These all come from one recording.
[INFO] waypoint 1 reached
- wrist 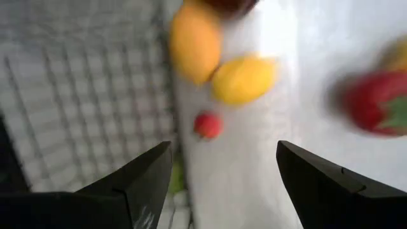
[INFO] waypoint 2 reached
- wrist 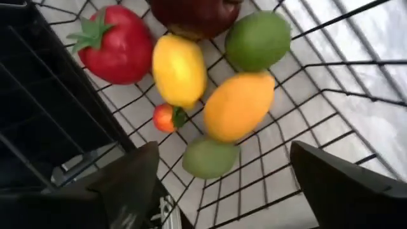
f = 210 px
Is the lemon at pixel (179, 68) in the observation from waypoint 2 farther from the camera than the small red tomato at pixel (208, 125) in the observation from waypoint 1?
nope
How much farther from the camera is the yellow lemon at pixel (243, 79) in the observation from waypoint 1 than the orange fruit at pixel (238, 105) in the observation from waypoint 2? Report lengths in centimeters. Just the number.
3.2
